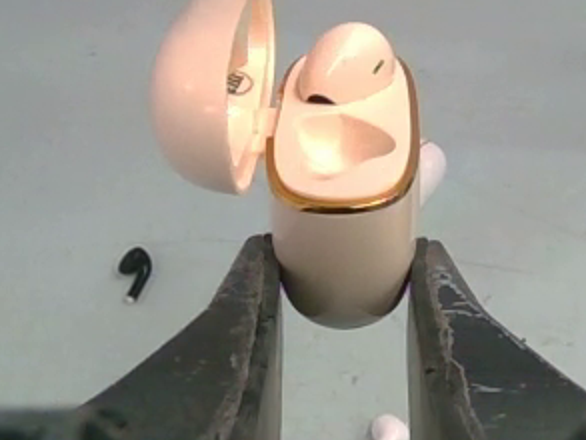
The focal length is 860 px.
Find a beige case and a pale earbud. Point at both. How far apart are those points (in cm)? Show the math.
Beige case: pixel (337, 149), depth: about 13.0 cm
Pale earbud: pixel (349, 61), depth: about 14.3 cm
Offset in the image plane: about 1.5 cm
Depth offset = 14.3 - 13.0 = 1.3 cm
Straight-line distance = sqrt(offset in the image plane^2 + depth offset^2) = sqrt(1.5^2 + 1.3^2) = 2.0 cm
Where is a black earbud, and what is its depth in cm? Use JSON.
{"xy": [137, 261], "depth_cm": 48.2}
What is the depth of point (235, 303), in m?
0.11
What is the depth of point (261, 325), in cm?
10.5
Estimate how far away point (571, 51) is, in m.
0.53
